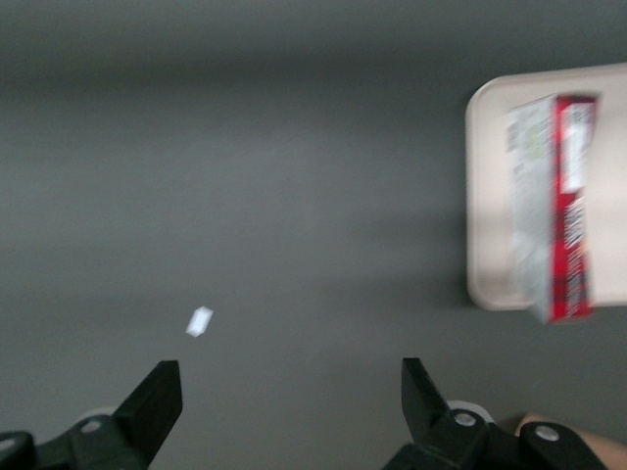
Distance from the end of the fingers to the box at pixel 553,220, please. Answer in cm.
About 32.1 centimeters from the box at pixel 553,220.
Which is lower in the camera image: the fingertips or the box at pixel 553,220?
The fingertips are lower in the camera image.
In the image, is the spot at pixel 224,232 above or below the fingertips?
In the image, the spot at pixel 224,232 is above the fingertips.
